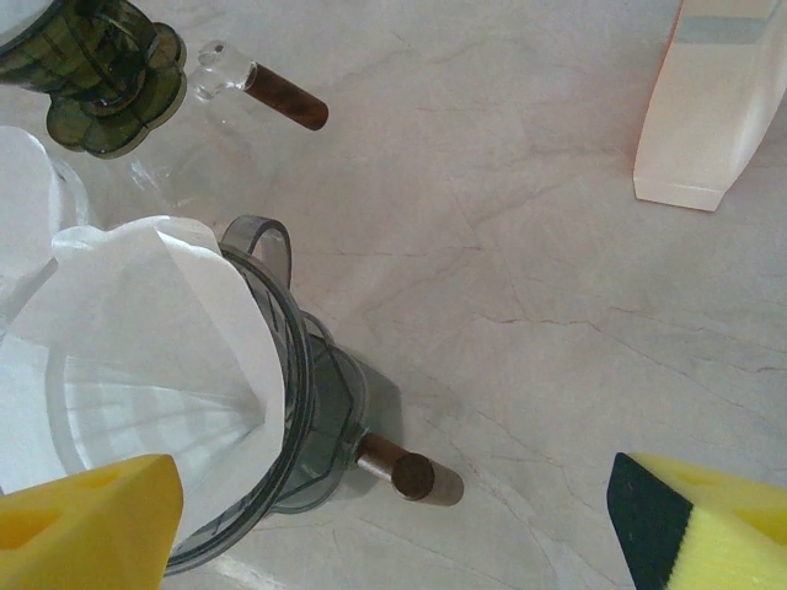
**Can you confirm the green dripper at (105,74) lies to the right of the end effector?**
no

**distance from fingertips to the white wedge at (713,103) (metres)? Just the number.**
0.271

**Test item: indicate whether the grey dripper at (324,424) is located left or right of the gripper.**
left

**What lateral offset separates the filter at (137,370) from the gripper's fingertips (metres)? Just the number. Count right as positive.**
-0.096

**Does the TCP fall short of the grey dripper at (324,424) after 0.21 m along its heading?**
no

**Would moving the gripper 0.47 m in its pointing direction leave it still before the green dripper at (105,74)?**
no

**Along the gripper's forward direction, how far do the fingertips have left to the filter at (137,370) (metres)? Just the number.**
0.081

